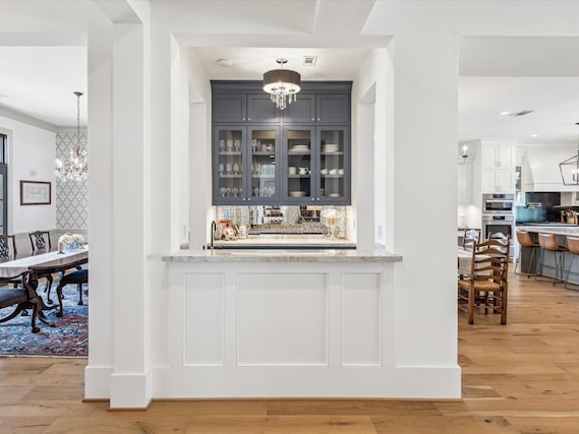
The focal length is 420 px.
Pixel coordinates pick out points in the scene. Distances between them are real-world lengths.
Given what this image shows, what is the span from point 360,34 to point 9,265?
4.07 metres

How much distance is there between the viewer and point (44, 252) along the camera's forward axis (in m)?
5.57

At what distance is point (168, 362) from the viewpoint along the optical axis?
279 cm

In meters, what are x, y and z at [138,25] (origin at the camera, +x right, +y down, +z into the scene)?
(-0.95, -1.21, 2.61)

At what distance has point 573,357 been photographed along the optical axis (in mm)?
3690

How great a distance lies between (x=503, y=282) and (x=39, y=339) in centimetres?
490

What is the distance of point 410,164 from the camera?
2.79 meters

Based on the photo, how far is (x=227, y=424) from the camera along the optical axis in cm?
247

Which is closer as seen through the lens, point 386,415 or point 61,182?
point 386,415

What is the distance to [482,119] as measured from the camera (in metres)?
7.26

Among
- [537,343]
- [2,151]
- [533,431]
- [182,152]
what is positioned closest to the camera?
[533,431]

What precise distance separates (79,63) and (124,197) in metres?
2.78

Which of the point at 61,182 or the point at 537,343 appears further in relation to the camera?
the point at 61,182

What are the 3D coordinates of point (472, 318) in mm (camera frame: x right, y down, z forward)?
(2035, 1132, 4688)

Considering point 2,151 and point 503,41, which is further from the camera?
point 2,151

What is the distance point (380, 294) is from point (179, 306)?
1347 mm

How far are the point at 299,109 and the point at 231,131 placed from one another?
85cm

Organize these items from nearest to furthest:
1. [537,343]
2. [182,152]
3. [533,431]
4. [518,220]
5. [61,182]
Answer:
[533,431], [182,152], [537,343], [61,182], [518,220]

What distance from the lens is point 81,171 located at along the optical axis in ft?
20.5

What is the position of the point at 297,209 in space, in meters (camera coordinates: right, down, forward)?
(0.10, -0.09, 5.49)

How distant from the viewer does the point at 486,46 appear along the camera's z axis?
292 centimetres

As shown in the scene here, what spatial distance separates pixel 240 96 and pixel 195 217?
153cm

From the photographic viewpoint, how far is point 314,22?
263cm
